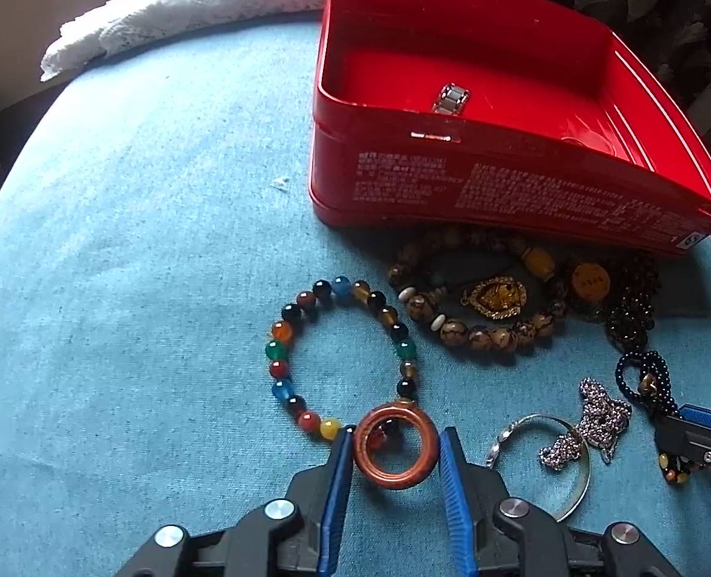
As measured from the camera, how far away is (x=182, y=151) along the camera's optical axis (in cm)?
18.7

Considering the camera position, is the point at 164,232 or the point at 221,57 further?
the point at 221,57

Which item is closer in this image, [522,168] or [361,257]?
[522,168]

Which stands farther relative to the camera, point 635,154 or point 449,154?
point 635,154

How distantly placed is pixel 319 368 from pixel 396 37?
10.83 inches

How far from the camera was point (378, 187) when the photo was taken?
145 millimetres

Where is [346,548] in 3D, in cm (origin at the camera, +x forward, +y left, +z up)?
(11.1, 0.6, -9.3)

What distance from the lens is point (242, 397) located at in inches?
5.29

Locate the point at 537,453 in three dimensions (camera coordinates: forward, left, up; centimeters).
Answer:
(13.1, -7.5, -6.8)

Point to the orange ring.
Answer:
(395, 446)

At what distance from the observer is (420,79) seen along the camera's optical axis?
0.770ft

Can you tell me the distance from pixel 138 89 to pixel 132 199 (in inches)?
4.81

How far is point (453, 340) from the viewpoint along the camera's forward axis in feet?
0.467

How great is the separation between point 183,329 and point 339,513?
0.102 metres

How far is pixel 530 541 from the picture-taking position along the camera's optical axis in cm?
5.6

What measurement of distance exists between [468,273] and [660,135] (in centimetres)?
22.0

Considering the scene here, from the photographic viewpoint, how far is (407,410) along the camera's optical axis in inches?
4.67

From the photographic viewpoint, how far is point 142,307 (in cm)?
14.6
